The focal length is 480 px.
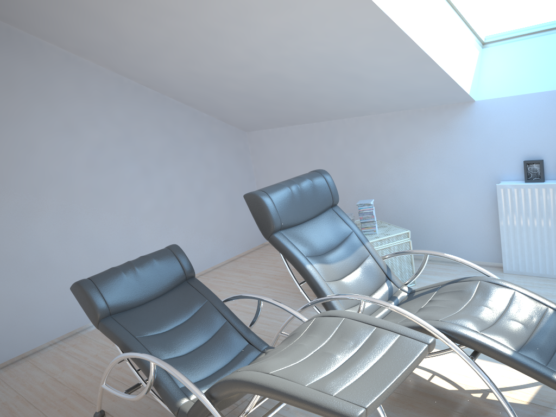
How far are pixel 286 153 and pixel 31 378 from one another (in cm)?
345

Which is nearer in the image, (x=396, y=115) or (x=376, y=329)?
(x=376, y=329)

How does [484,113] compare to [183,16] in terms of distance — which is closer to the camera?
[183,16]

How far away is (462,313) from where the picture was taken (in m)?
2.56

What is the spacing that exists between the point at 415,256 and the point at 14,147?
389cm

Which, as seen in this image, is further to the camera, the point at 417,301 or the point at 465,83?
the point at 465,83

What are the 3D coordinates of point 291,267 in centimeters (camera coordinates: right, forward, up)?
(15, 533, -66)

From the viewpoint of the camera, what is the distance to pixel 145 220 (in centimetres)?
509

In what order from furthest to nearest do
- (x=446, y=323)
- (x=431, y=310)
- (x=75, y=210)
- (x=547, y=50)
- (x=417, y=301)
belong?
(x=75, y=210) > (x=547, y=50) > (x=417, y=301) > (x=431, y=310) > (x=446, y=323)

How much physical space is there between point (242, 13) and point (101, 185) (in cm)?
234

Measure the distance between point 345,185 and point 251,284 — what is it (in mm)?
1481

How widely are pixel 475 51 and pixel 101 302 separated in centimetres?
353

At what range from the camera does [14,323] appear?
4.19 meters

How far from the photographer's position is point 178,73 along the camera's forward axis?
457cm

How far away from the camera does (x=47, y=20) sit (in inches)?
154

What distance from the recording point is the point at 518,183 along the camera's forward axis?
3.99 metres

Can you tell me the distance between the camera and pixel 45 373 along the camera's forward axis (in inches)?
153

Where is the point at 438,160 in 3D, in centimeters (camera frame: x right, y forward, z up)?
(149, 447, 44)

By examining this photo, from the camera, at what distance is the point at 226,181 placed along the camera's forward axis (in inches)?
232

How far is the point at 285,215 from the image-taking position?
3106 mm

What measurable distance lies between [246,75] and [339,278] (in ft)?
7.15

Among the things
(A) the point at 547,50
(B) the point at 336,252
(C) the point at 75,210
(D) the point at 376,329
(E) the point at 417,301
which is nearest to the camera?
(D) the point at 376,329

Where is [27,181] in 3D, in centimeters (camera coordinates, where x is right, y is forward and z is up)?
(-220, 424, 24)
